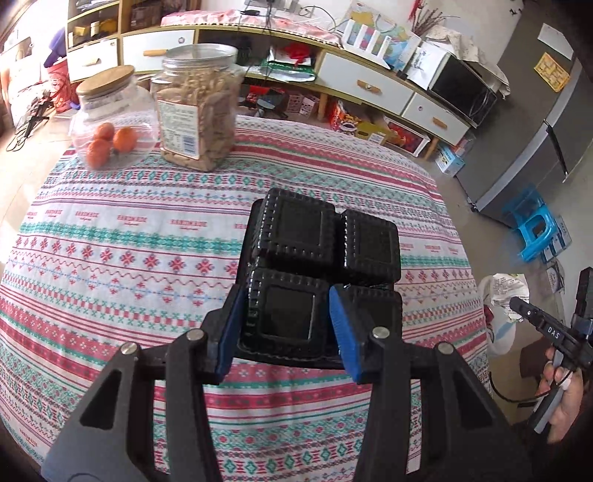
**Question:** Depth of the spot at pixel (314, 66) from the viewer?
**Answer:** 0.800 m

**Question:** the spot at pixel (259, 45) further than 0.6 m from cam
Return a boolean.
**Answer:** true

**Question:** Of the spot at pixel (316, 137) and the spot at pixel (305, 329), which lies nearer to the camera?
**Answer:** the spot at pixel (305, 329)

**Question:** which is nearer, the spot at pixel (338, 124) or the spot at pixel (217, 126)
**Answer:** the spot at pixel (217, 126)

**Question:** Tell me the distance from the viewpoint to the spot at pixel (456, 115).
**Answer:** 0.881 m

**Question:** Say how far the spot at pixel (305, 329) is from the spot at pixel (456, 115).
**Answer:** 1.403 m

